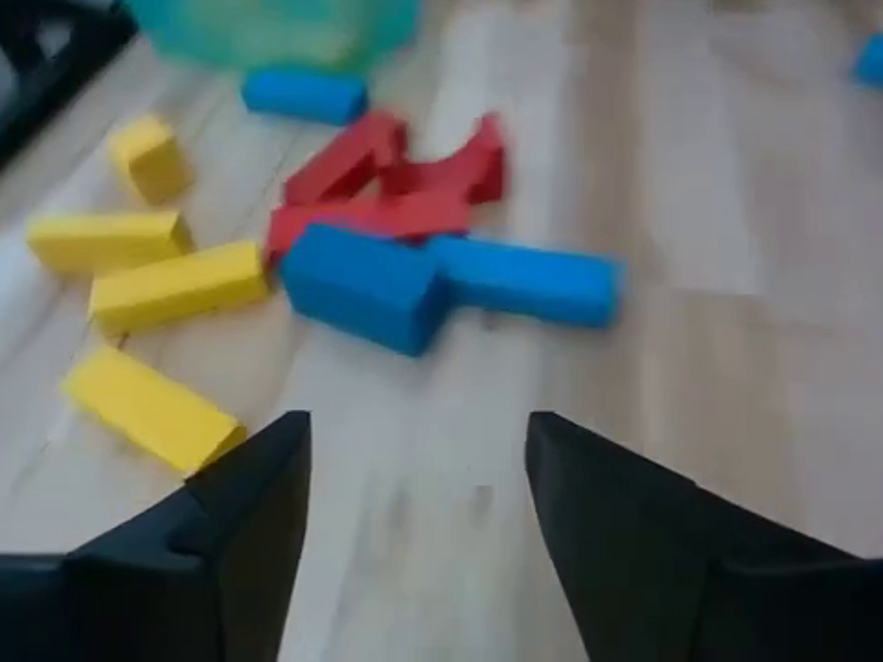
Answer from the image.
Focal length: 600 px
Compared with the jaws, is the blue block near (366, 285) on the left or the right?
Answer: Left
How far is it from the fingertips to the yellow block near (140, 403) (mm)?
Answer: 145 mm
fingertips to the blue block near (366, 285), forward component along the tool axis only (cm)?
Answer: 11.8 cm
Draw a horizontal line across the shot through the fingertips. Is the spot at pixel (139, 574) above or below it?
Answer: Below
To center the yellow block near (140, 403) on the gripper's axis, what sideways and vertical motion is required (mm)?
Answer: Left by 95 mm, then down by 43 mm
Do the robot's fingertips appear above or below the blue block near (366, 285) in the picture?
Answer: Below
